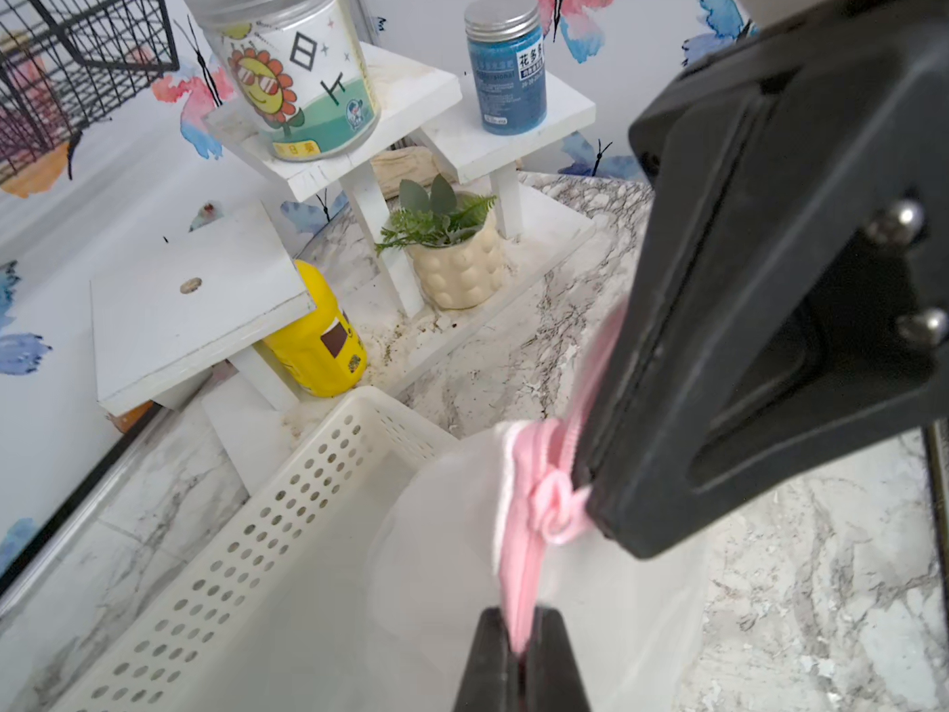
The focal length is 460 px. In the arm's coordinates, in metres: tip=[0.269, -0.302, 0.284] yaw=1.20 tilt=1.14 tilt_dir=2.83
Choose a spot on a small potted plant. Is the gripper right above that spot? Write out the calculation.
Small potted plant: pixel (442, 221)
Going straight down, the gripper lands at: (514, 630)
Error right in the image: about -0.087 m
Error up in the image: about 0.356 m
Image right, in the arm's axes = (cos(yaw), sin(yaw)) = (cos(1.20), sin(1.20)) = (0.362, 0.932)
Image up, in the arm's axes = (-sin(yaw), cos(yaw)) = (-0.932, 0.362)
Move = error right * image right + error up * image up = -0.087 * (0.362, 0.932) + 0.356 * (-0.932, 0.362) = (-0.363, 0.048) m
Goal = tip + move = (0.269, -0.302) + (-0.363, 0.048) = (-0.094, -0.254) m
Length of the move = sqrt((-0.363)^2 + 0.048^2) = 0.366 m
Lined up (within 0.02 m)? 0.366 >= 0.02, so no
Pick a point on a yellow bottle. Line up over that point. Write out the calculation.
Yellow bottle: pixel (315, 345)
Going straight down, the gripper lands at: (514, 630)
Error right in the image: about -0.203 m
Error up in the image: about 0.252 m
Image right, in the arm's axes = (cos(yaw), sin(yaw)) = (cos(1.20), sin(1.20)) = (0.362, 0.932)
Image up, in the arm's axes = (-sin(yaw), cos(yaw)) = (-0.932, 0.362)
Move = error right * image right + error up * image up = -0.203 * (0.362, 0.932) + 0.252 * (-0.932, 0.362) = (-0.308, -0.098) m
Goal = tip + move = (0.269, -0.302) + (-0.308, -0.098) = (-0.039, -0.400) m
Length of the move = sqrt((-0.308)^2 + (-0.098)^2) = 0.323 m
Lined up to begin with (within 0.02 m)? 0.323 >= 0.02, so no
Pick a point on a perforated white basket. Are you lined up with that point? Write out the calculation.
Perforated white basket: pixel (284, 557)
Going straight down, the gripper lands at: (514, 630)
Error right in the image: about -0.225 m
Error up in the image: about 0.102 m
Image right, in the arm's axes = (cos(yaw), sin(yaw)) = (cos(1.20), sin(1.20)) = (0.362, 0.932)
Image up, in the arm's axes = (-sin(yaw), cos(yaw)) = (-0.932, 0.362)
Move = error right * image right + error up * image up = -0.225 * (0.362, 0.932) + 0.102 * (-0.932, 0.362) = (-0.177, -0.173) m
Goal = tip + move = (0.269, -0.302) + (-0.177, -0.173) = (0.092, -0.475) m
Length of the move = sqrt((-0.177)^2 + (-0.173)^2) = 0.248 m
Lined up (within 0.02 m)? 0.248 >= 0.02, so no
